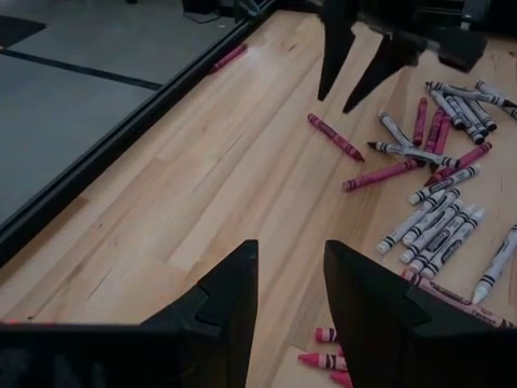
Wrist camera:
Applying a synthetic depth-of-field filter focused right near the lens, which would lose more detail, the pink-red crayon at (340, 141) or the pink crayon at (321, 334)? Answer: the pink-red crayon
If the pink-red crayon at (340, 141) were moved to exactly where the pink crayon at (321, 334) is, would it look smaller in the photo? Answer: no
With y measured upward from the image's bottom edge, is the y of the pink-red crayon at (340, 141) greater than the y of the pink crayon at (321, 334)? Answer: yes
